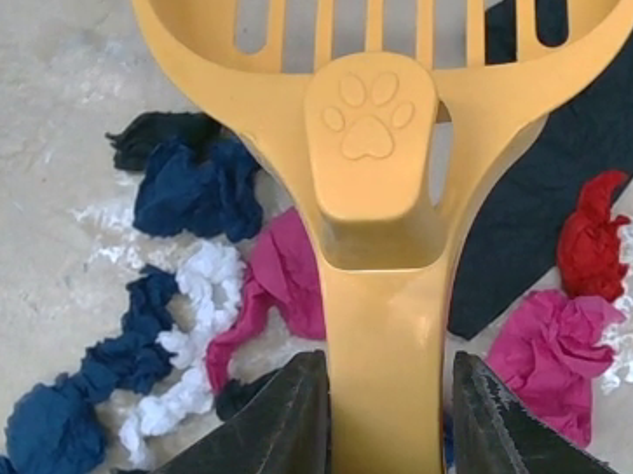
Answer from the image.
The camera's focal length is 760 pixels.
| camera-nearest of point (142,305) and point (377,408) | Point (377,408) |
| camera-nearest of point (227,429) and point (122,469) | Point (227,429) |
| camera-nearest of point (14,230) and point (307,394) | Point (307,394) |
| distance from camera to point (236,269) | 331 mm |
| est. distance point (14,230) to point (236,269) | 105 mm |
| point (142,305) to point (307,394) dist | 219 mm |
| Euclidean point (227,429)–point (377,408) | 26 mm |
